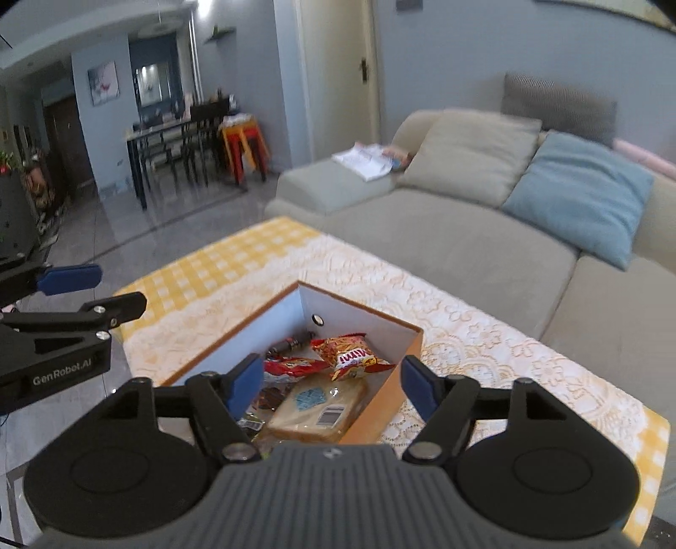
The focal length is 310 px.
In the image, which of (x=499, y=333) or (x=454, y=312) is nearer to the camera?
(x=499, y=333)

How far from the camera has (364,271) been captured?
69.8cm

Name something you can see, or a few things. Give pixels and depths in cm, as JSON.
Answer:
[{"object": "red packet", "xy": [291, 367], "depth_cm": 39.4}, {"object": "wrapped bread pack", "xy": [321, 408], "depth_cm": 37.0}, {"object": "orange-red snack packet", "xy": [347, 354], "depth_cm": 37.4}, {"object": "beige sofa", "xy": [444, 240], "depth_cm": 78.0}, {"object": "dark wrapped bar", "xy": [294, 343], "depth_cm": 50.8}, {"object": "yellow checked cloth", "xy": [219, 262], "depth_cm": 78.5}]

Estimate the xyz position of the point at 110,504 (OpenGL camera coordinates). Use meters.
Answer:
(-0.038, -0.037, -0.034)

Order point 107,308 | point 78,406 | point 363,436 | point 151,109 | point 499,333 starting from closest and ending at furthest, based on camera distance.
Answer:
point 107,308
point 363,436
point 499,333
point 78,406
point 151,109

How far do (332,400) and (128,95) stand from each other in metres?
5.036

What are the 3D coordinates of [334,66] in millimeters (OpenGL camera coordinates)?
(11, 1945, -2316)

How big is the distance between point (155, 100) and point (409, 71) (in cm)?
417.8

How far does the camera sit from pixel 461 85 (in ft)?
3.866

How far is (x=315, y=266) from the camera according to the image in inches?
28.67

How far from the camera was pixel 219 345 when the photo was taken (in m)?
0.392

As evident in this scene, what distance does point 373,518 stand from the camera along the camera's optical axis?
0.130ft

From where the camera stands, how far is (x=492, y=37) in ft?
3.041

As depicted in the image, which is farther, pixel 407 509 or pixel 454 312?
pixel 454 312

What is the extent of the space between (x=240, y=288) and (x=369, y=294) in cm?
28.3

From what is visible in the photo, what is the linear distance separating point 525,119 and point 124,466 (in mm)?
1306

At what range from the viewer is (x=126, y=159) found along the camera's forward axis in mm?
3620

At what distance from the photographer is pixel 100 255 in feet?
6.279
